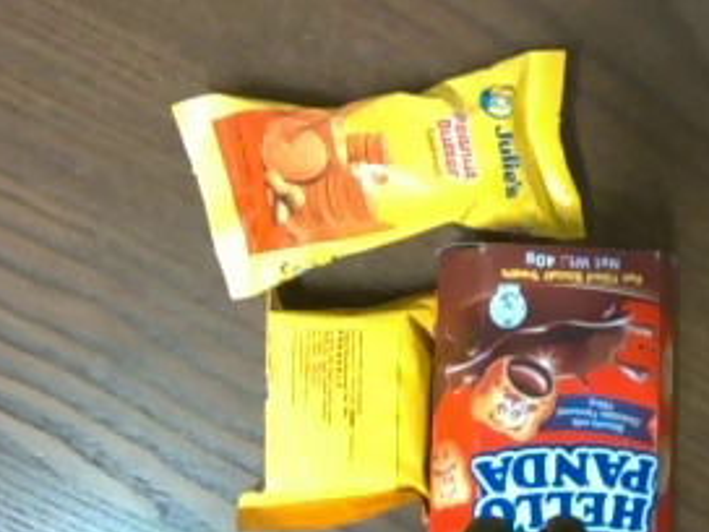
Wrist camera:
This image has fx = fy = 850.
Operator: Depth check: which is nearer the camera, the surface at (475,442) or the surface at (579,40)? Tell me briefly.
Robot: Should be the surface at (475,442).
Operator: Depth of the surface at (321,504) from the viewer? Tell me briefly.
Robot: 27.3 centimeters.
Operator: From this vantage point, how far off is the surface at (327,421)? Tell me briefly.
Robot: It's roughly 27.2 centimeters from the lens.
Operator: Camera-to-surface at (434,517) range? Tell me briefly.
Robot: Roughly 27.0 centimeters.
